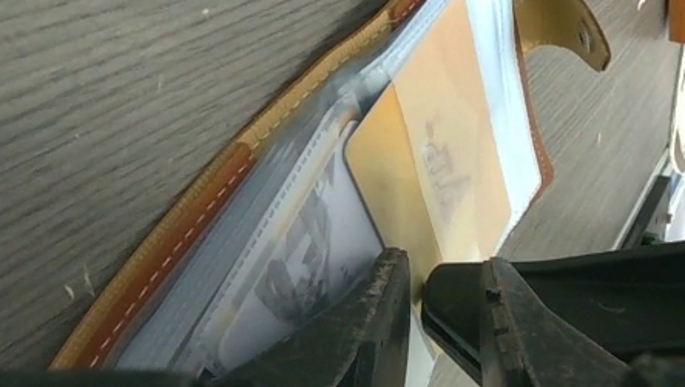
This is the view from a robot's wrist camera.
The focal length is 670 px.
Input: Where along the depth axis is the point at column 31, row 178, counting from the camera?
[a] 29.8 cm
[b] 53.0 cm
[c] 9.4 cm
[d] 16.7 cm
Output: c
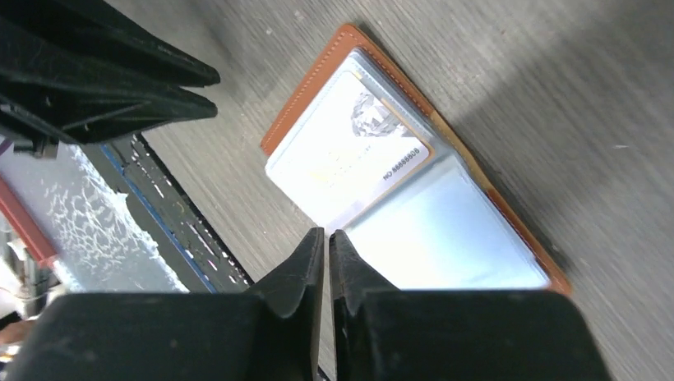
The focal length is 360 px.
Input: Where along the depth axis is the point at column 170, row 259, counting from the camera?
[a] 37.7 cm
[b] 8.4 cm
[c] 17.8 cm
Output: a
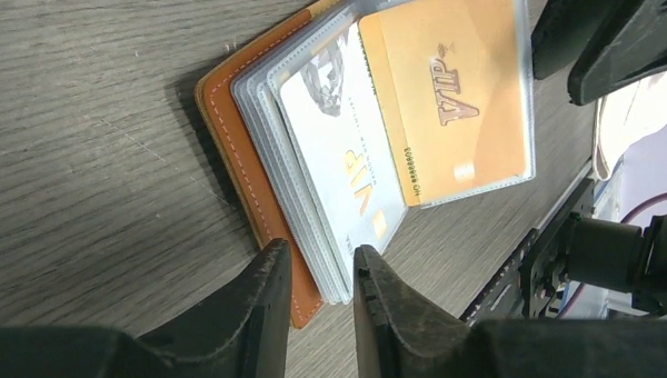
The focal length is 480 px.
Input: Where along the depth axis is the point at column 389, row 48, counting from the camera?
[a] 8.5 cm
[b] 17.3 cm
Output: b
